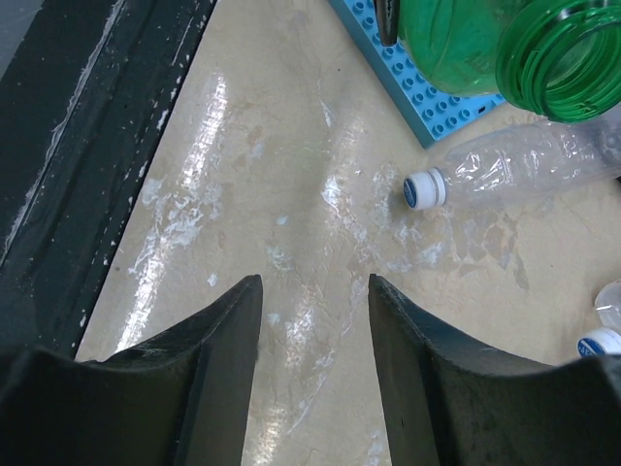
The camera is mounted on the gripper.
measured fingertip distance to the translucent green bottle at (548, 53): 0.103 metres
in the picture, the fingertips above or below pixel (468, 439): above
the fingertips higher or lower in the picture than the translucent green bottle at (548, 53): lower
